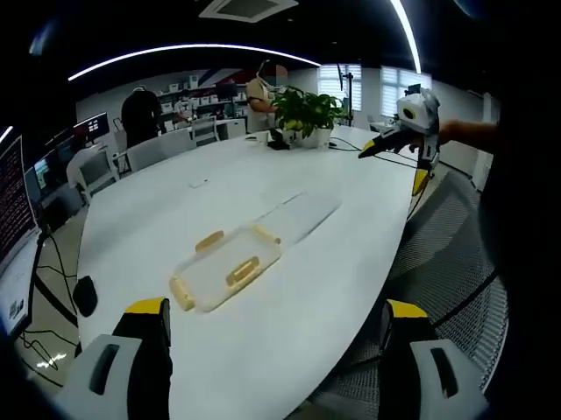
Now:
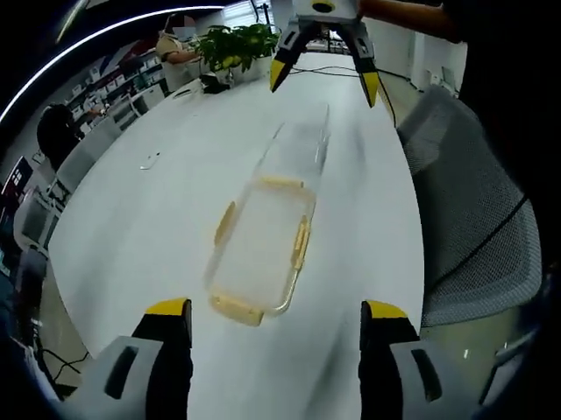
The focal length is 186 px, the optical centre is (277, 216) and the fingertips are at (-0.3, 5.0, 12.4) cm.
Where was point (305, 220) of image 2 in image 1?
[256, 261]
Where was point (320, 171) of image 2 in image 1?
[297, 241]
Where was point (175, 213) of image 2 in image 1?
[190, 223]
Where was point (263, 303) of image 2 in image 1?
[199, 299]
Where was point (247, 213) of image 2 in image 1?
[230, 245]
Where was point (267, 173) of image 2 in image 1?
[261, 226]
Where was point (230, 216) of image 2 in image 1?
[216, 240]
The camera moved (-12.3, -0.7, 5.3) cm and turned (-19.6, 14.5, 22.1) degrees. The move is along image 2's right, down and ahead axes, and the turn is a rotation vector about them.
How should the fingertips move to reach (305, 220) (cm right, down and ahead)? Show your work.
Same point in image 1: (256, 261)
Lens distortion: small
Corrected for the turn = (256, 261) rotated by (19.6, -14.5, -22.1) degrees = (215, 212)
Disparity in x = 215 - 305 = -90 px
Pixels from centre = 215 - 277 = -62 px
Depth = (focal length · move right - pixels from centre · move ahead) / disparity = (186 · (-12.3) - (-62) · 5.3) / (-90) = (-2287.8 - (-328.6)) / (-90) = -1959.2 / (-90) = 21.8 cm
Right of the camera = (x - centre x) · depth / focal length = (305 - 277) · 21.8 / 186 = 3.3 cm
Down from the camera = (y - centre y) · depth / focal length = (220 - 216) · 21.8 / 186 = 0.5 cm
Offset = (right, down, depth) - fingertips = (3.3, 0.5, 21.8) - (-0.3, 5.0, 12.4) = (3.6, -4.5, 9.4) cm
Between the fingers? no
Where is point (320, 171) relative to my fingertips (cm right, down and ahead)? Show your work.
Same point in image 1: (297, 241)
Lens distortion: small
Corrected for the turn = (297, 241) rotated by (19.6, -14.5, -22.1) degrees = (246, 178)
Disparity in x = 246 - 320 = -74 px
Pixels from centre = 246 - 277 = -31 px
Depth = (focal length · move right - pixels from centre · move ahead) / disparity = (186 · (-12.3) - (-31) · 5.3) / (-74) = (-2287.8 - (-164.3)) / (-74) = -2123.5 / (-74) = 28.7 cm
Right of the camera ≈ 6.8 cm
Down from the camera ≈ -7.1 cm
Offset = (right, down, depth) - fingertips = (6.8, -7.1, 28.7) - (-0.3, 5.0, 12.4) = (7.1, -12.1, 16.3) cm
Between the fingers? no
